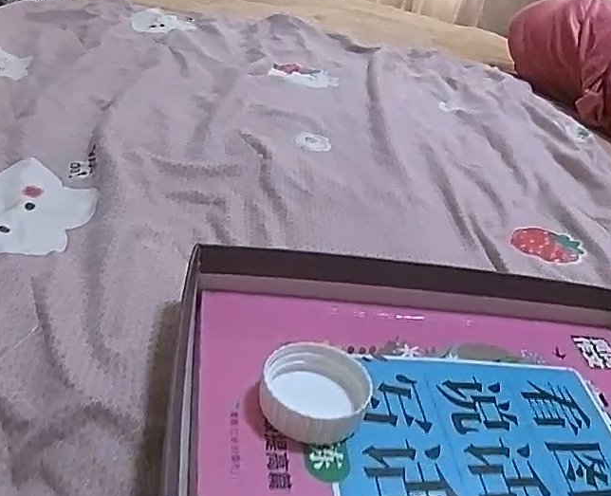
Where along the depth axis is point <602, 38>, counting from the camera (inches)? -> 36.6 in.
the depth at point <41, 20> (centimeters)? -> 79.2 cm.
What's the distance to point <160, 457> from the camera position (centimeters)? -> 22.4 cm.
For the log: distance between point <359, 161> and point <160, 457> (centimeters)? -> 36.6 cm.
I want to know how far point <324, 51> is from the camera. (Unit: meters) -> 0.857 m.
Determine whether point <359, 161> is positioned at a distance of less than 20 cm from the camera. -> No.
